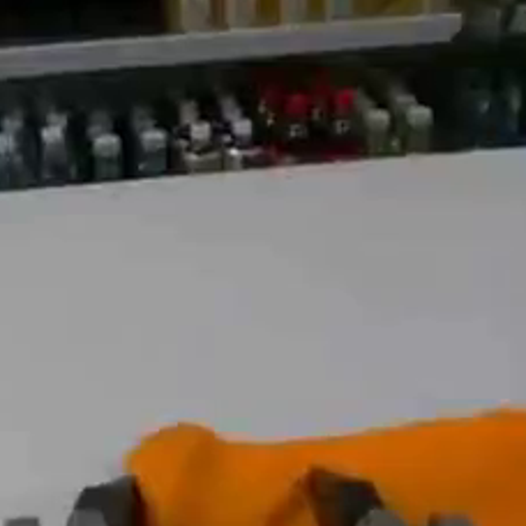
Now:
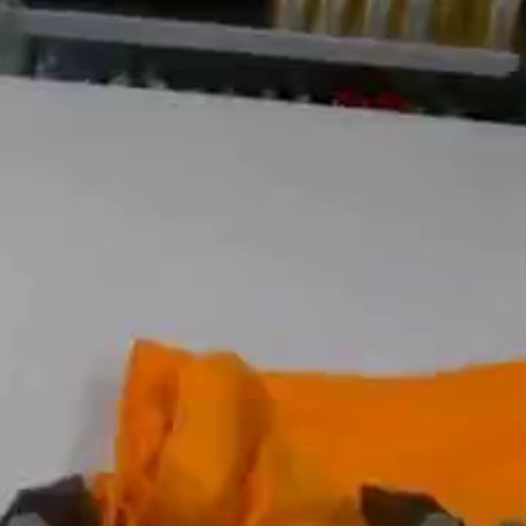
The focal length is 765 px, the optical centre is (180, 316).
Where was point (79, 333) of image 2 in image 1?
out of view
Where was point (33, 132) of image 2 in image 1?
out of view
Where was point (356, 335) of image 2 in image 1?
out of view
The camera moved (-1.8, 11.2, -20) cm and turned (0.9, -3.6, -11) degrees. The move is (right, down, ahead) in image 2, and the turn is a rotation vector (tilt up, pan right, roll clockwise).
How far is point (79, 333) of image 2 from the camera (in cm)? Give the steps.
In image 1: out of view, so can't triangulate
Depth by eye ~ 32.3 cm
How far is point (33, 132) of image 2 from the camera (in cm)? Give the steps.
In image 1: out of view, so can't triangulate
Depth by eye ~ 54.0 cm
